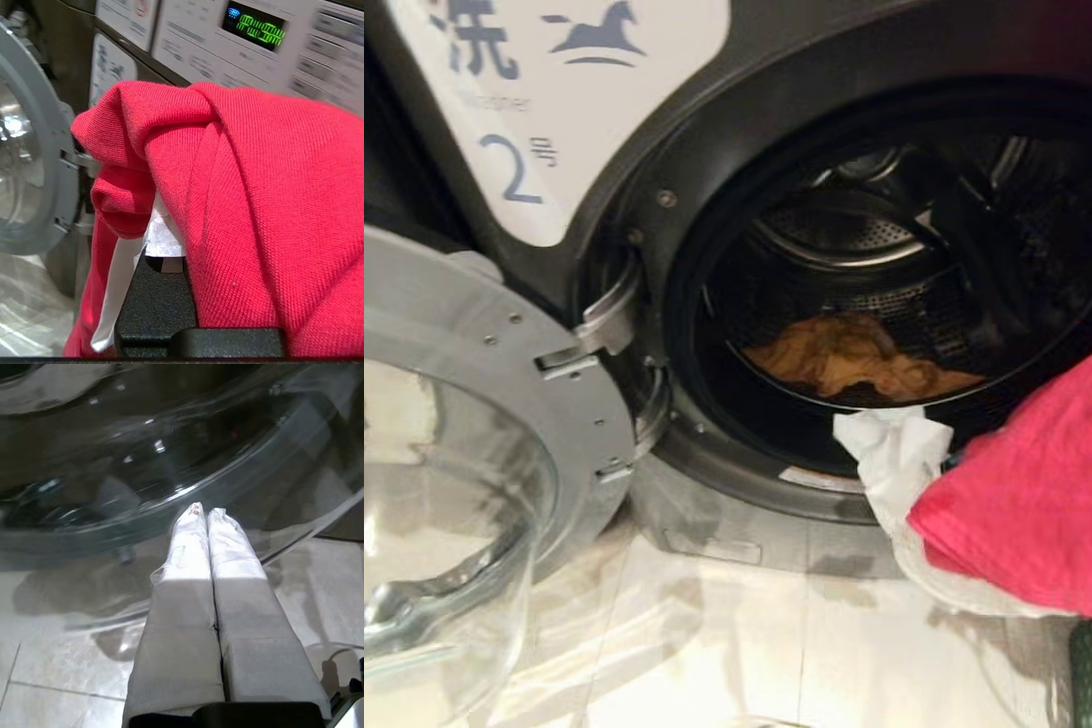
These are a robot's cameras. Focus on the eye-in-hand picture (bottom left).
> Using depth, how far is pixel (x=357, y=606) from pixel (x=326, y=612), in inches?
It's about 3.0 inches.
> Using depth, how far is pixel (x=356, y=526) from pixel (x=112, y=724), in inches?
It's about 25.7 inches.
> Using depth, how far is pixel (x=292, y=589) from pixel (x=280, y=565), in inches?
It's about 2.4 inches.
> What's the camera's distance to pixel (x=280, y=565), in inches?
It's about 33.8 inches away.
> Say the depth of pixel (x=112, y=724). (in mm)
That's 704 millimeters.
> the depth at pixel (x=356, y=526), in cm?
Approximately 80.0 centimeters.
